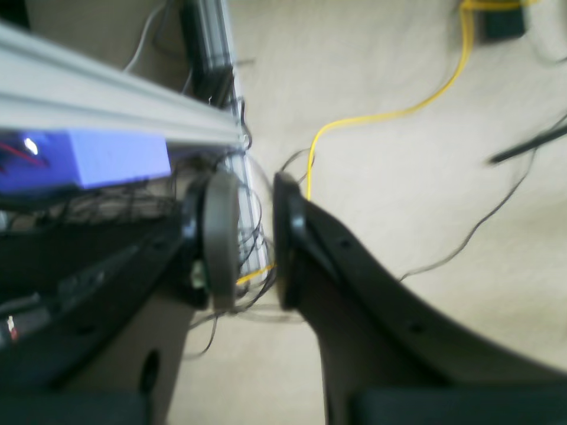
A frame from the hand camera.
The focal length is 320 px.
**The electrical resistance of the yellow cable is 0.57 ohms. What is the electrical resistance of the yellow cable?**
0.57 ohms

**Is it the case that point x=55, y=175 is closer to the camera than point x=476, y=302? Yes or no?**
Yes

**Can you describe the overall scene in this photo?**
A dark gripper reaches over a pale surface with loose cables running across it, including a bright yellow one. On the left are long metallic bars, a blue object and a tangle of dark wires. The view is slightly blurry, especially near the gripper.

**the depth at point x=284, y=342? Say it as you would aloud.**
Nine hundred twenty-four millimetres

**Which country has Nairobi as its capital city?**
Nairobi is the capital city of Kenya.

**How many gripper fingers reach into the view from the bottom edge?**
There are two gripper fingers.

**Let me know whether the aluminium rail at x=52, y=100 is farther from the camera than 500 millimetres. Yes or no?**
No

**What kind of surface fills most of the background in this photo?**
A plain, pale beige surface

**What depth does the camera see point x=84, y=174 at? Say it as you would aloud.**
Two hundred three millimetres

